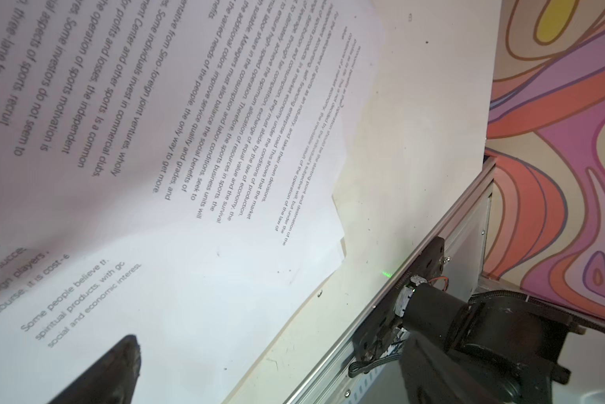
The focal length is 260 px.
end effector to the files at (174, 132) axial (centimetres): 7.1
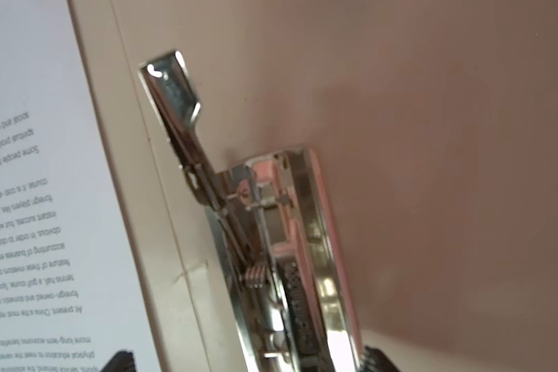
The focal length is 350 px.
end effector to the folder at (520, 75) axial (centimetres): 2.9
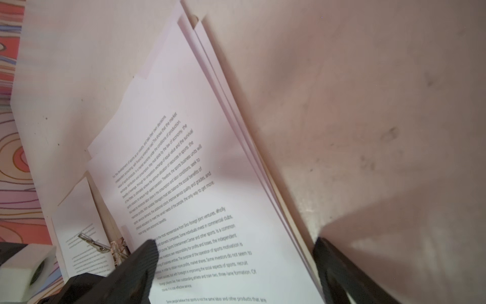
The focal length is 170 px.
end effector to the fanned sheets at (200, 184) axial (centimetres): 5.1
